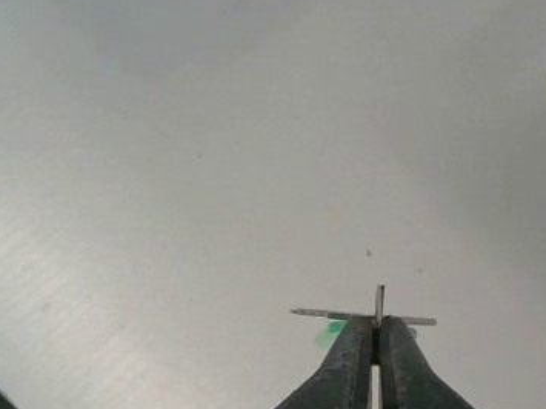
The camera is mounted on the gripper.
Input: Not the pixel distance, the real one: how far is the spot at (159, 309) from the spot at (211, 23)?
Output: 5.0 in
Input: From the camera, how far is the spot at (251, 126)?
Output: 11.8 in
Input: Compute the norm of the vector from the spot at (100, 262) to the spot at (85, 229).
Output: 0.6 in
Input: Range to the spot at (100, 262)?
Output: 12.0 in
